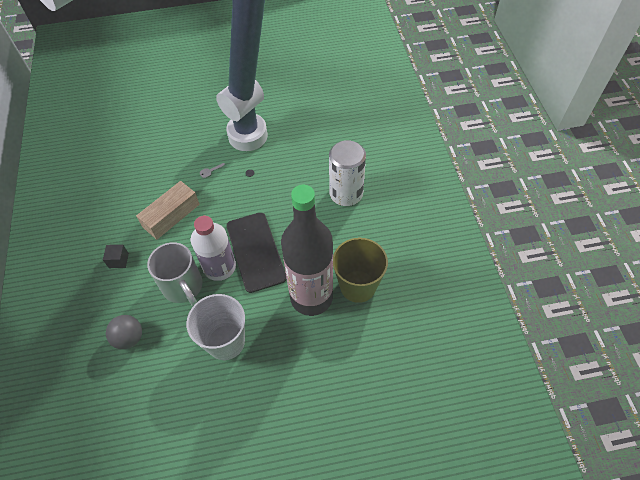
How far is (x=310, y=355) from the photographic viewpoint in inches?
35.22

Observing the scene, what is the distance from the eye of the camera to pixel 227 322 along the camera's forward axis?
914 millimetres

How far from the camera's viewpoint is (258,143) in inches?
44.00

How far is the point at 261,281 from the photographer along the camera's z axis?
0.960m

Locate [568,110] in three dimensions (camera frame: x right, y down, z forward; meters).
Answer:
(0.907, -0.473, 1.974)

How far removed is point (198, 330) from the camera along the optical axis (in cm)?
86.8

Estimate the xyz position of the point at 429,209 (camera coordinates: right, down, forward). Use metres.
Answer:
(0.211, -0.059, 1.042)

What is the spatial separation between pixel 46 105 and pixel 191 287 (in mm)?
620

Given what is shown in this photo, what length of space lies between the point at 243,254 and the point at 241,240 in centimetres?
3.1

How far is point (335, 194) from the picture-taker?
1.026 meters

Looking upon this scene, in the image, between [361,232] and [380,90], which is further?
[380,90]

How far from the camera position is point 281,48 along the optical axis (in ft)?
4.254

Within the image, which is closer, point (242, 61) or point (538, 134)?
point (242, 61)

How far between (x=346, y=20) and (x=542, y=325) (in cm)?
105.9

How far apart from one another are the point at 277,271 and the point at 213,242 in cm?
14.1

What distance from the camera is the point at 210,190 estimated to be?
3.538 ft

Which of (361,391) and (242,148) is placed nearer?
(361,391)
